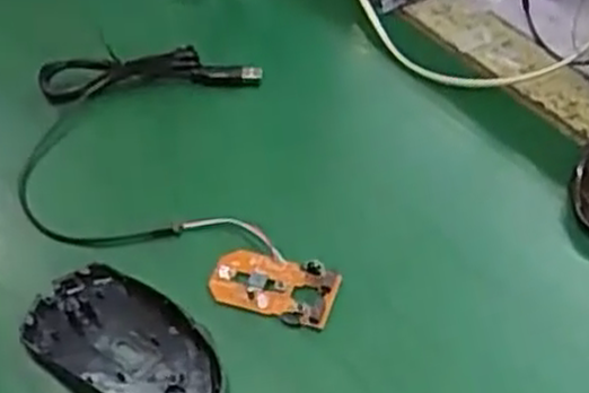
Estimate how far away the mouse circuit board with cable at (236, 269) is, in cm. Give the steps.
Opposite edges: (40, 69), (326, 324)
Physical size ≈ 22.6 cm
Size in the image = √((326 - 40)² + (324 - 69)²) = 383 px
Focal length ≈ 840 px
Depth = focal length × physical size / size in the image = 840 × 22.6 / 383 = 49.6 cm
